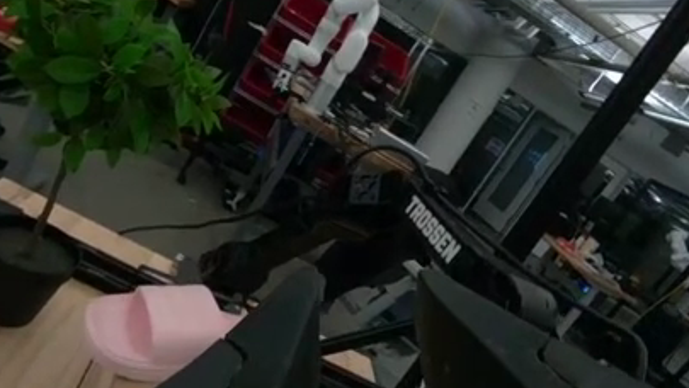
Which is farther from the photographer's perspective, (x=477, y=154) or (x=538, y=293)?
(x=477, y=154)

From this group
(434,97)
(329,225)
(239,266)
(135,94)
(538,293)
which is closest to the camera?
(538,293)

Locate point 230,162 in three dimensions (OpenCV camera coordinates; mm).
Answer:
(-906, -249, 4341)

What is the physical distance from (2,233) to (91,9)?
0.321m

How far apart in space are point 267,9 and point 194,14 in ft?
2.146

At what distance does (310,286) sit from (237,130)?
187.66 inches

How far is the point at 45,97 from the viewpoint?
500mm

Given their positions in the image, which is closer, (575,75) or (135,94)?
(135,94)

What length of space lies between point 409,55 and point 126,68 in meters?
4.612

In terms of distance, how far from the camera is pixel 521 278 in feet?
1.515

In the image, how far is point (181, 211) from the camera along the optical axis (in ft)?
11.263

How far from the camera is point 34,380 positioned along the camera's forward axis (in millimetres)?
606

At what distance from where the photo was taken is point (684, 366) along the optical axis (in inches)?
205.05

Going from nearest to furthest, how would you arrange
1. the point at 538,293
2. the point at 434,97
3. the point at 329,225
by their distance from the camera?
the point at 538,293 < the point at 329,225 < the point at 434,97

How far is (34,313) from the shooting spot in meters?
0.667

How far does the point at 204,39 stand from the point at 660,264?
4.931 m

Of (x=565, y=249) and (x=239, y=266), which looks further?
(x=565, y=249)

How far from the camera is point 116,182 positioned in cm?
329.2

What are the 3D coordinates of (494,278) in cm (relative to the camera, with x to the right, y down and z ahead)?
(12.3, 7.0, 45.9)

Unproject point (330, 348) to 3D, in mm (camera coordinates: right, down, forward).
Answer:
(-23, 257, 916)

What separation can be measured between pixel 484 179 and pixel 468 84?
1017mm

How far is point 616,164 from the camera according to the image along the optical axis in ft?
19.086

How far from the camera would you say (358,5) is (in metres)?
2.546
